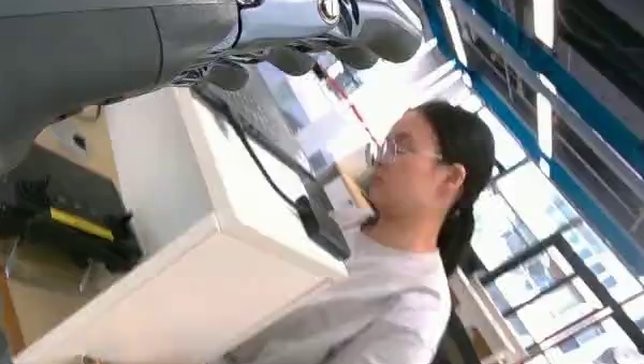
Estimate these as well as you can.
The offset in depth of the spot at column 611, row 354 relative to the spot at column 210, row 228 is 1.3 meters.
The segment joining the spot at column 611, row 354 and the spot at column 494, row 353 has a length of 1.0 meters.
The spot at column 6, row 286 appears at a camera distance of 0.4 meters.
In this photo, of the spot at column 493, row 350 and the spot at column 73, row 291, the more distant one is the spot at column 493, row 350.
The distance from the spot at column 210, row 228 to the spot at column 493, row 350 is 2.7 meters.
